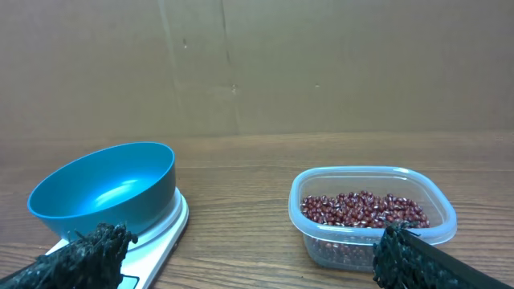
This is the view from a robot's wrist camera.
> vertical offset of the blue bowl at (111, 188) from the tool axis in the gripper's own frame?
The up/down move of the end effector in its own frame that lines it up with the blue bowl at (111, 188) is 15.6 cm down.
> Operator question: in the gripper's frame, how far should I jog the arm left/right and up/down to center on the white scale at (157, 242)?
Move 12.1 cm to the left and 17.2 cm down.
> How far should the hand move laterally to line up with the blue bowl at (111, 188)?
Best guess: 22.1 cm to the left.
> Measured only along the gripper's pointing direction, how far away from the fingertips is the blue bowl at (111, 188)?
Estimated 25.8 cm.
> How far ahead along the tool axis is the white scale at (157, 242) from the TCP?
About 16.7 cm.
